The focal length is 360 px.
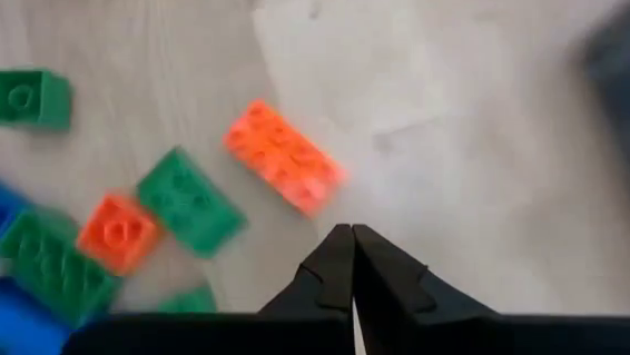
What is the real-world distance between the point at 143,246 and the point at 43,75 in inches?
4.38

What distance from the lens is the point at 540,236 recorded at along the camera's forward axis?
0.664ft

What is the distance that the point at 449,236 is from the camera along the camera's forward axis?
0.206m

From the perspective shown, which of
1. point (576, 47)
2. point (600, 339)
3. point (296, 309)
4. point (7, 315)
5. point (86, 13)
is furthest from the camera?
point (86, 13)

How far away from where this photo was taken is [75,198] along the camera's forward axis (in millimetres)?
222

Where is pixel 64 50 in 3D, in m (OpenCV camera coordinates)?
(-0.161, -0.082, 0.232)

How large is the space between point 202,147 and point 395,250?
0.164m

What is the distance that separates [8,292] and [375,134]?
0.218 meters

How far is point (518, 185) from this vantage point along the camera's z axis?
20.6 cm

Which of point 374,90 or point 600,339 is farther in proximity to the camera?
point 374,90

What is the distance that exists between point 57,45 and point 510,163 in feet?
0.956

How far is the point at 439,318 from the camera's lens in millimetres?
56

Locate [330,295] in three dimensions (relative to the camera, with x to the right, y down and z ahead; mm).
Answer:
(3, 21, 64)

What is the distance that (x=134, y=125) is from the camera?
224mm

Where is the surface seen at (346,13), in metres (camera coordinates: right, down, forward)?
(0.020, -0.101, 0.221)

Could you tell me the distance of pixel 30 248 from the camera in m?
0.196

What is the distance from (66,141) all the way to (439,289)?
24.3 centimetres

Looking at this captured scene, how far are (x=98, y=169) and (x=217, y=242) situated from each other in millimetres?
90

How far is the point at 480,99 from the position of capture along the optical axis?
8.31 inches

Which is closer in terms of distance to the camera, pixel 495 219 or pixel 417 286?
pixel 417 286

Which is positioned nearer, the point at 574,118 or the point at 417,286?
the point at 417,286

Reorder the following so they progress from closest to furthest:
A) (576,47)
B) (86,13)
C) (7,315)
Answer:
(7,315) → (576,47) → (86,13)

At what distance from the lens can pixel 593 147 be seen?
204 millimetres
